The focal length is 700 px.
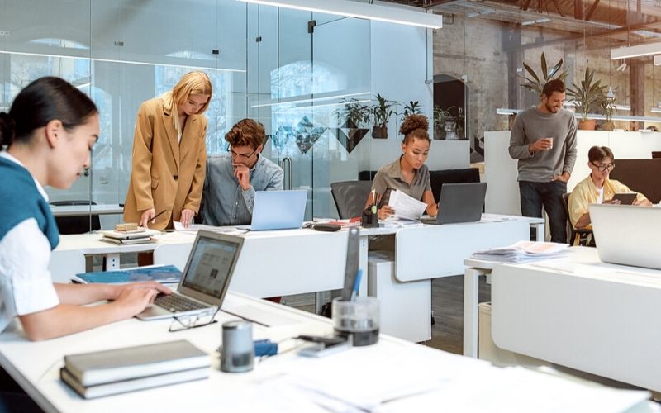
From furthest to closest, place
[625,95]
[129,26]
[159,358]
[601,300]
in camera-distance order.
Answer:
[625,95]
[129,26]
[601,300]
[159,358]

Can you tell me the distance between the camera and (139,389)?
1.25 m

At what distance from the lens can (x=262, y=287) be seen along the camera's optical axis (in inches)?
136

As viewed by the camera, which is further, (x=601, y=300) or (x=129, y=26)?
(x=129, y=26)

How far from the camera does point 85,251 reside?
3035mm

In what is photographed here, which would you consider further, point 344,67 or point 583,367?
point 344,67

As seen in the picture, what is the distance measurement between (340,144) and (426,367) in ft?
20.3

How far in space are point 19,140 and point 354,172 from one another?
609 centimetres

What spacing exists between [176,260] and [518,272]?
1.52 metres

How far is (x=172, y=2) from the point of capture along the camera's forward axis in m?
6.15

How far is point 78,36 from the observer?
556 centimetres

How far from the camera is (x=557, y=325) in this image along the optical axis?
253 centimetres

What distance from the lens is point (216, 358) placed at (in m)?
1.46

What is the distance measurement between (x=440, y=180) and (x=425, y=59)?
2.08 m

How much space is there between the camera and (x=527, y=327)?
104 inches

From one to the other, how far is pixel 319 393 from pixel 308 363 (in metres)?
0.20

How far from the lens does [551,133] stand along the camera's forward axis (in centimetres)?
620

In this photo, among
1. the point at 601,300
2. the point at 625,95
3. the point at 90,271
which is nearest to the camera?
the point at 601,300

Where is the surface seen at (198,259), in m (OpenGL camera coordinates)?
(-0.37, -0.15, -1.96)

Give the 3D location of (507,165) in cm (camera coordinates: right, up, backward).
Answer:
(179, 41, -712)

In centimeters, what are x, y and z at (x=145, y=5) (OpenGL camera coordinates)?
(-157, 171, -598)

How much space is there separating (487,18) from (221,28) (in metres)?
5.12
